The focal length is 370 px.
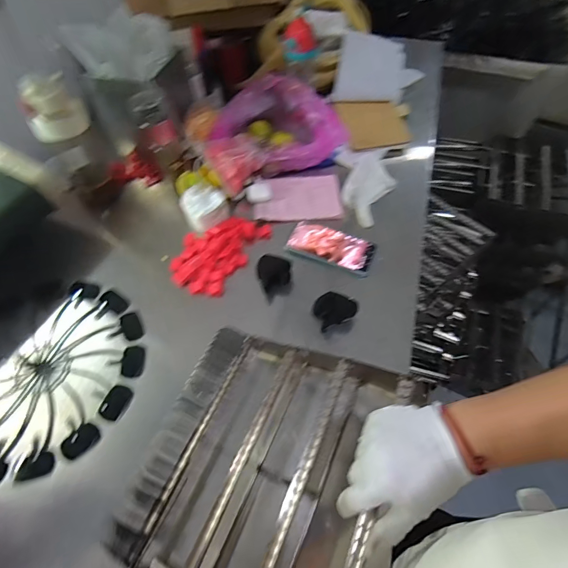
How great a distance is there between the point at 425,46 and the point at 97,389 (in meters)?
1.20

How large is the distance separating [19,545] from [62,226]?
52.1 centimetres

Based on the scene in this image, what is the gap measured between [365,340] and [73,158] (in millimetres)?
759

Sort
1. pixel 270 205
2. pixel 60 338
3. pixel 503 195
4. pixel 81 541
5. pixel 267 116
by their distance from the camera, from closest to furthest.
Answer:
pixel 81 541, pixel 60 338, pixel 270 205, pixel 267 116, pixel 503 195

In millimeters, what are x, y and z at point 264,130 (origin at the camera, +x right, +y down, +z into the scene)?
(-45, -349, 850)

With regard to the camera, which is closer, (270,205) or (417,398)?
(270,205)

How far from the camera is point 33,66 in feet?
2.63

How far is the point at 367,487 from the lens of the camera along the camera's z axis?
1.113 ft

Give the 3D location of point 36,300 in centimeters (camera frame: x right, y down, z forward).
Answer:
(-45.6, 3.0, 68.6)

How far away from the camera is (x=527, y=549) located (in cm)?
20.4

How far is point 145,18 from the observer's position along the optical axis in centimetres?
72.8

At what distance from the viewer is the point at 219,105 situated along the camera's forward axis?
0.83 m

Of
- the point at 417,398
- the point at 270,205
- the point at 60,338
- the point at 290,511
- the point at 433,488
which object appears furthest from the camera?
the point at 417,398

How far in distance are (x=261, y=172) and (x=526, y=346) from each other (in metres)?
1.16

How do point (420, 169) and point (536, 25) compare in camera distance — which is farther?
point (536, 25)

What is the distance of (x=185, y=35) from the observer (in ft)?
2.78

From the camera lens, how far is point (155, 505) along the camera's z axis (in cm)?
43.6

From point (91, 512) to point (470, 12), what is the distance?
5.476 feet

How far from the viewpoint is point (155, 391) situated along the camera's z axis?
59.2cm

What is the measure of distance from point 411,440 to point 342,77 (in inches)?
33.58

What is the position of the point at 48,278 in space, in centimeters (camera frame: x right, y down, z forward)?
(-44.3, -0.9, 70.3)

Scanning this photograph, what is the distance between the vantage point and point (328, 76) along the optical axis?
90.6 cm

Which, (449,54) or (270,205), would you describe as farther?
(449,54)
